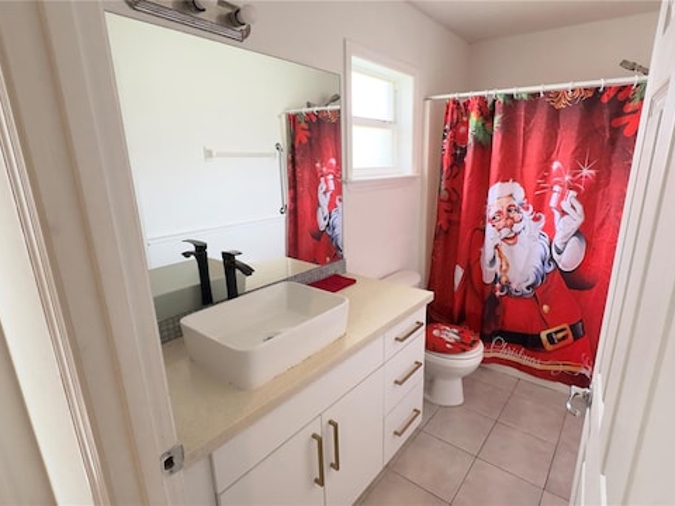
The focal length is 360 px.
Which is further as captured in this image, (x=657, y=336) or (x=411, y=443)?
(x=411, y=443)

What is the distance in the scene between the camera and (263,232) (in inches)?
64.4

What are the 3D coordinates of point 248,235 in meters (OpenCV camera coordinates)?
(-0.37, -0.08, 1.58)

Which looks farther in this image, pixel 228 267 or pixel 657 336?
pixel 228 267

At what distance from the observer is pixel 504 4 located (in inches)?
77.1

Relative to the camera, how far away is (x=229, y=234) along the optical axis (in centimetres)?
152

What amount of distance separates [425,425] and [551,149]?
69.6 inches

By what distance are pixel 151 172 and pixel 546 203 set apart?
2038 mm

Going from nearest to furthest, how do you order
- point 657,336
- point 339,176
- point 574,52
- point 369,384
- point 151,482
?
1. point 657,336
2. point 151,482
3. point 369,384
4. point 339,176
5. point 574,52

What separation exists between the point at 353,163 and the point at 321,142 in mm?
343

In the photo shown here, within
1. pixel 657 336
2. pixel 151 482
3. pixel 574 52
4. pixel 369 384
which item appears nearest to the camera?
pixel 657 336

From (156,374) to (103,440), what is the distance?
0.10 m

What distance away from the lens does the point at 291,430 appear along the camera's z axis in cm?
113

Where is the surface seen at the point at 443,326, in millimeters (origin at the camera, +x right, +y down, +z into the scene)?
(687, 469, 2221)

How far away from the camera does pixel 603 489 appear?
569 mm

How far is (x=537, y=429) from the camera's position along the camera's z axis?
191cm

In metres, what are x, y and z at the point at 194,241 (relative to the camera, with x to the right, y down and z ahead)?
(-0.52, -0.05, 1.41)

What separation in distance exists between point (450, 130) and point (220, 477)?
2224mm

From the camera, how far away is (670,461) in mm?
297

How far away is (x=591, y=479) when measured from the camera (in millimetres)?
707

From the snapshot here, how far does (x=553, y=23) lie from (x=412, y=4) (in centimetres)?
96

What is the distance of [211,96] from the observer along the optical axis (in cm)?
138

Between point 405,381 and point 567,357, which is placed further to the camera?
point 567,357
